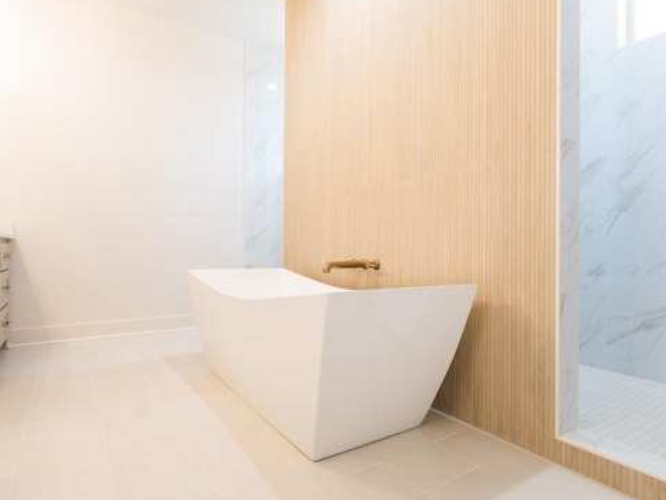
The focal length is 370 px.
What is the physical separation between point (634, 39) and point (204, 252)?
11.0 feet

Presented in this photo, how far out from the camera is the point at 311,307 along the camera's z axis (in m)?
1.13

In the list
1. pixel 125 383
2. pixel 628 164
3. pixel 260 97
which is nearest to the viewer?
pixel 125 383

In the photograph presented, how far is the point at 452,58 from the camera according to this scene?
5.40 feet

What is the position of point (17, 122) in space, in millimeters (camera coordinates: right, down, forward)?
(-2283, -920, 2374)

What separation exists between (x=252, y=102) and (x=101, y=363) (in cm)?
255

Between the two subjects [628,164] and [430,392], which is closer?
[430,392]

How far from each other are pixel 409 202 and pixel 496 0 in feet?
2.81

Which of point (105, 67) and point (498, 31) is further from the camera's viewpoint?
point (105, 67)

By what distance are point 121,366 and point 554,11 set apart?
2627 mm

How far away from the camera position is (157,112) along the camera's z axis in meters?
2.93

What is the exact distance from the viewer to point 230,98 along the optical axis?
3296 millimetres

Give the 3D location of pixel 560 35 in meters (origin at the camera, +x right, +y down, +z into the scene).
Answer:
(0.75, -0.72, 1.32)

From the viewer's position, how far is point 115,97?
2.74 metres

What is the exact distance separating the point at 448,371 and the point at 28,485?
156 centimetres

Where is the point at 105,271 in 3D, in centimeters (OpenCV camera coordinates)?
(-183, 17, 276)

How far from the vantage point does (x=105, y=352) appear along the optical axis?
2361 millimetres

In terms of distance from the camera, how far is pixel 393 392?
4.53ft

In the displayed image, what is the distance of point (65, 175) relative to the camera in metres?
2.57

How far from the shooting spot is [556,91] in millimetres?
1336

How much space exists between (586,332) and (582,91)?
153 centimetres

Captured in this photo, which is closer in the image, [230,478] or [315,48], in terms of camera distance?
[230,478]

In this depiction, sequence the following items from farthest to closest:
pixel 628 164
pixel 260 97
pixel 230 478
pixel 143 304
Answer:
pixel 260 97 → pixel 143 304 → pixel 628 164 → pixel 230 478
